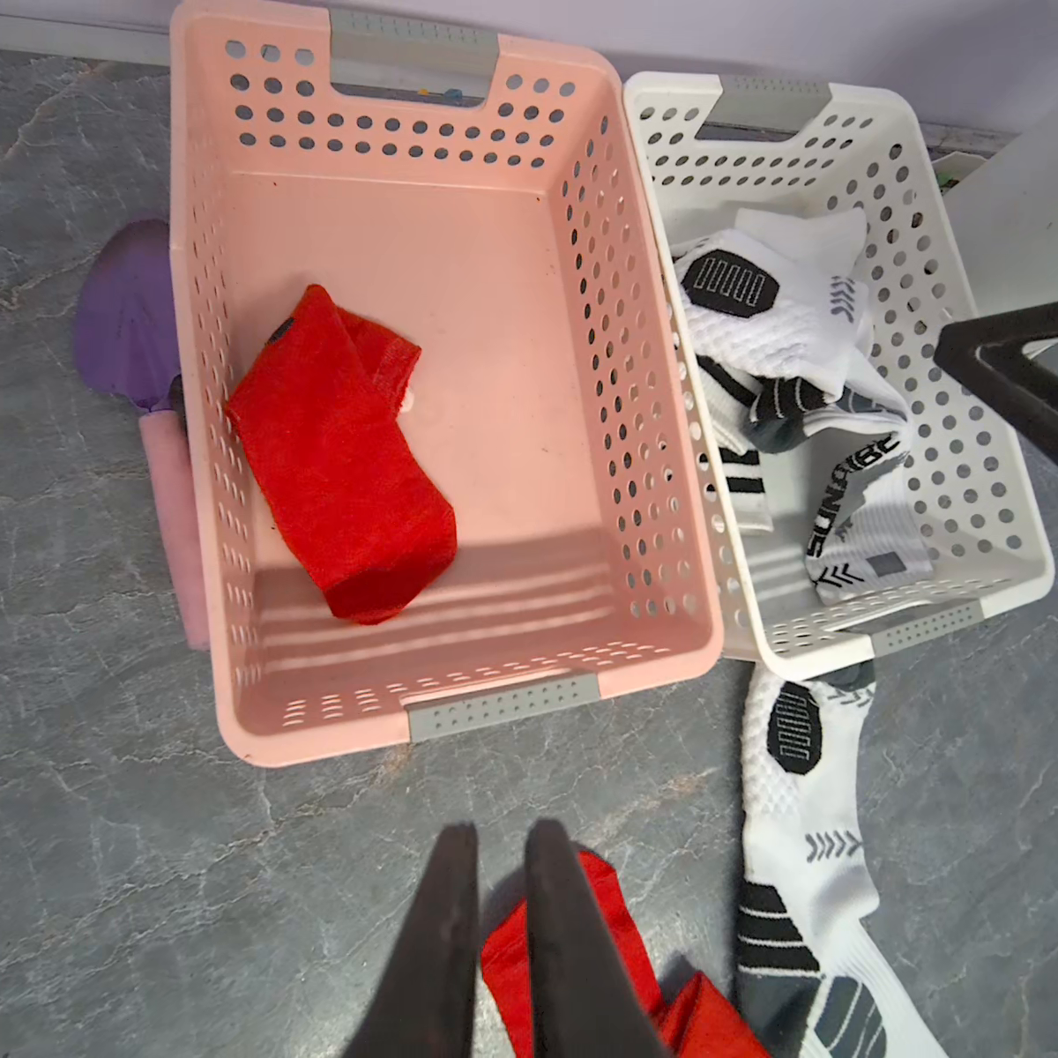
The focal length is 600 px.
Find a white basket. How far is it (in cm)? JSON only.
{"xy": [850, 160], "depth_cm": 39.3}
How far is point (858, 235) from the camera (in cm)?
38.1
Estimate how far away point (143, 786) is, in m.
0.269
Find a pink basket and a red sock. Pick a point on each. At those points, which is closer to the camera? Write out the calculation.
Pink basket: at (468, 222), depth ≈ 35.8 cm
Red sock: at (362, 516), depth ≈ 28.8 cm
Comparison: 28.8 < 35.8
Answer: red sock
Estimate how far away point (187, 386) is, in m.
0.223
